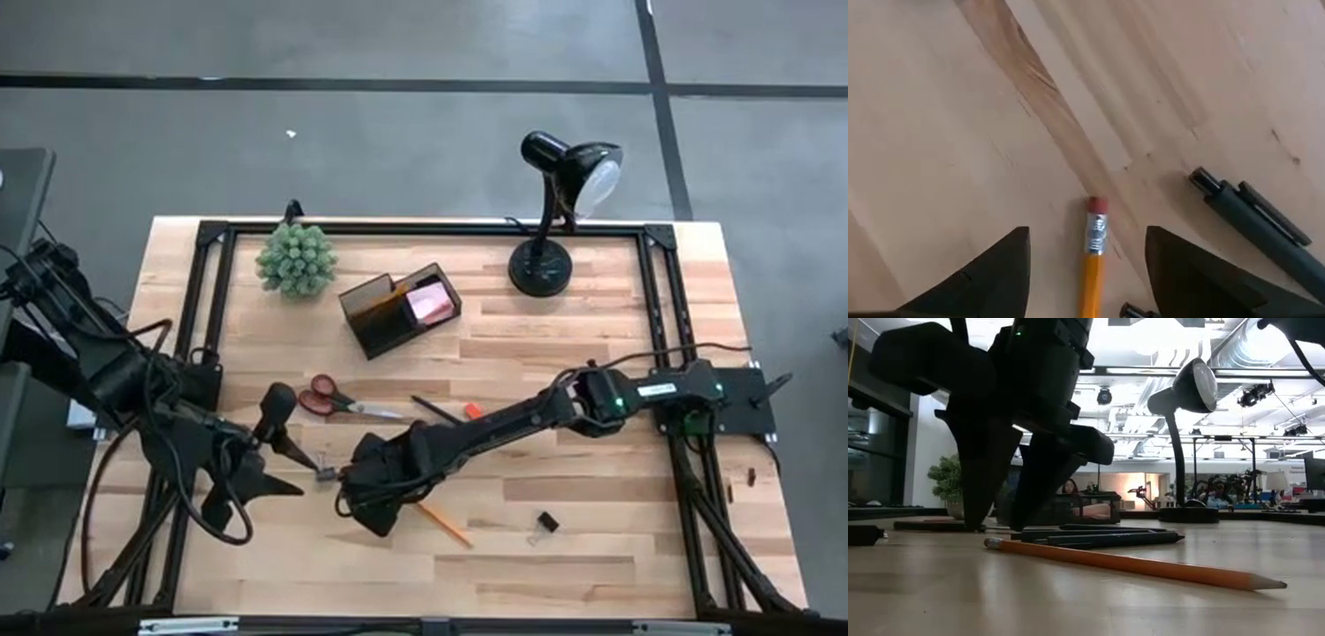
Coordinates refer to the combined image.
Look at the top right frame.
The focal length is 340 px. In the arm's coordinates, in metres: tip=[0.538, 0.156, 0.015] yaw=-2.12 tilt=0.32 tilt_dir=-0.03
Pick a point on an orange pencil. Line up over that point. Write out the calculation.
Orange pencil: at (1088, 295)
Spot straight below the gripper: (1095, 231)
Offset right in the image ≈ -0.003 m
Offset up in the image ≈ -0.023 m
Image right, in the arm's axes = (cos(yaw), sin(yaw)) = (cos(-2.12), sin(-2.12)) = (-0.522, -0.853)
Image up, in the arm's axes = (-sin(yaw), cos(yaw)) = (0.853, -0.522)
Move = offset right × image right + offset up × image up = -0.003 × (-0.522, -0.853) + (-0.023) × (0.853, -0.522) = (-0.018, 0.015) m
Goal = tip + move = (0.538, 0.156) + (-0.018, 0.015) = (0.520, 0.171) m
Length of the move = √((-0.018)² + 0.015²) = 0.023 m
Lined up before the move (within 0.02 m)? 0.023 ≥ 0.02, so no
